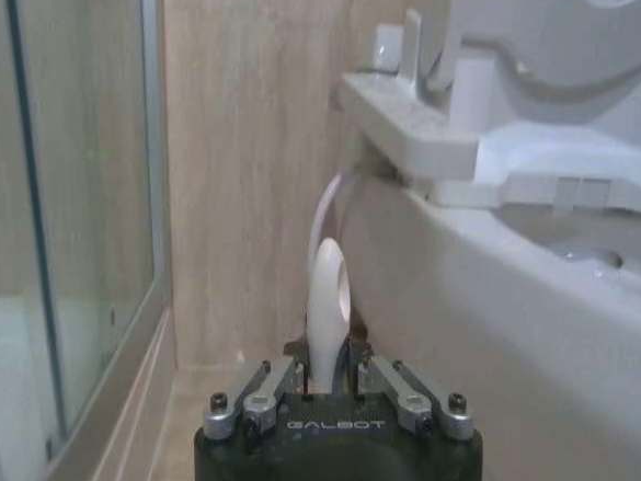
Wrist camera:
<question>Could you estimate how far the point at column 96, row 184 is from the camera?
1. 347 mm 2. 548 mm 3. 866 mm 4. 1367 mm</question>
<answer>2</answer>
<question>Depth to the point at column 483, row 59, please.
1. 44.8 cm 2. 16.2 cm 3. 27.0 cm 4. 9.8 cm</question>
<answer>1</answer>
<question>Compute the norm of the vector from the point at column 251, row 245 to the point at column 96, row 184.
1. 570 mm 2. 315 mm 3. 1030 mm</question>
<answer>2</answer>
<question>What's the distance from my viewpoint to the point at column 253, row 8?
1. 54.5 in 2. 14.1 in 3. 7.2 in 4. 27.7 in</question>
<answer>4</answer>
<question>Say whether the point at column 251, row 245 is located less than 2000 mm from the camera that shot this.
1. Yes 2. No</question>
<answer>1</answer>
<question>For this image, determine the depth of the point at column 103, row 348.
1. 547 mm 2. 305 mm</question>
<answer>1</answer>
